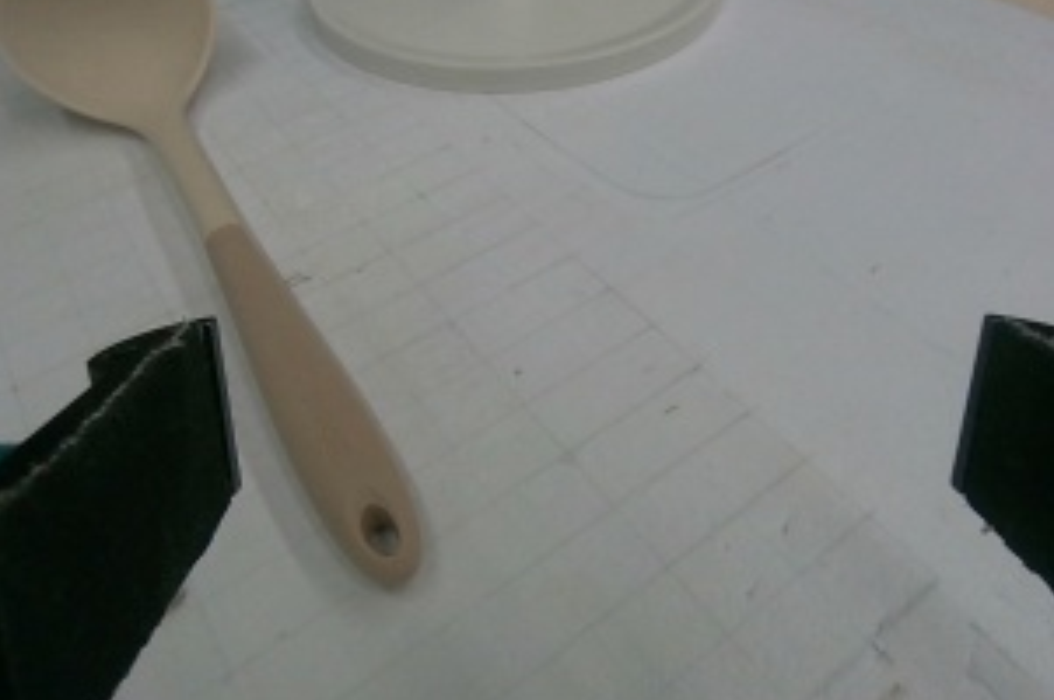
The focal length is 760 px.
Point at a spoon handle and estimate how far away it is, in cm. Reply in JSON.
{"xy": [337, 446], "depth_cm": 19.0}
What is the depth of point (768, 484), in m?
0.189
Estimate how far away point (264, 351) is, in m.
0.214
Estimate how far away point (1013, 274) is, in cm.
23.1
